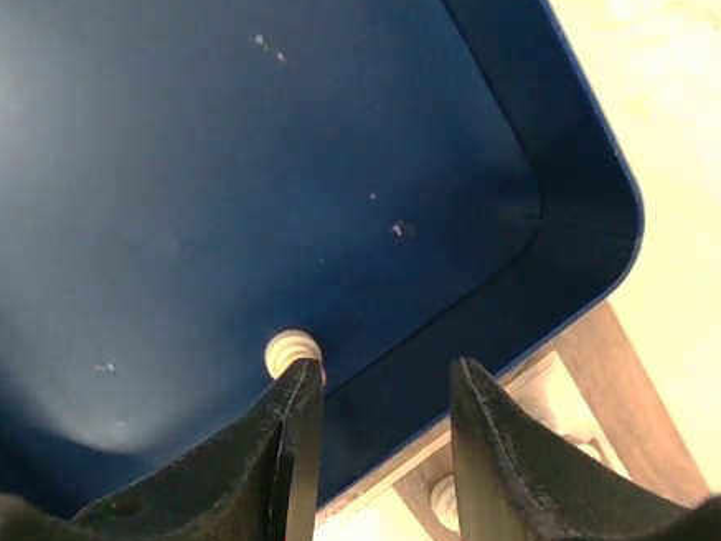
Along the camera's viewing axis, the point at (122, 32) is 7.5 inches out.
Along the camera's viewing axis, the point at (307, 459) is 4.4 inches out.
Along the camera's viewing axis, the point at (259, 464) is 3.5 inches out.
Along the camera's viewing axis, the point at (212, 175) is 8.0 inches out.
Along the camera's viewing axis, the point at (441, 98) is 8.4 inches out.
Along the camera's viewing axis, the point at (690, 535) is 1.4 inches out.
